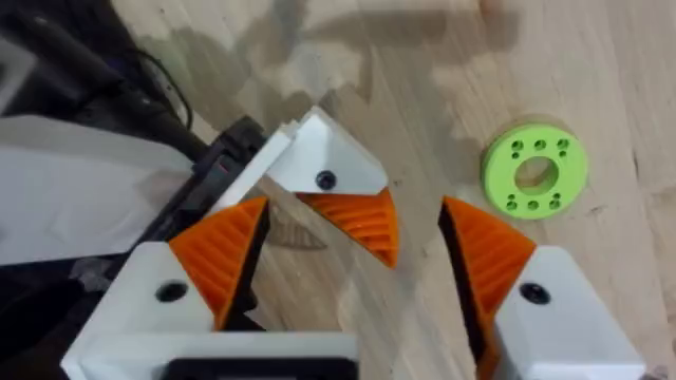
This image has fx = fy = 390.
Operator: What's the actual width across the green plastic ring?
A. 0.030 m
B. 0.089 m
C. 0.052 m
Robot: B. 0.089 m
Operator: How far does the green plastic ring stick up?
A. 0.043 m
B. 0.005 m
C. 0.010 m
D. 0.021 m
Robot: D. 0.021 m
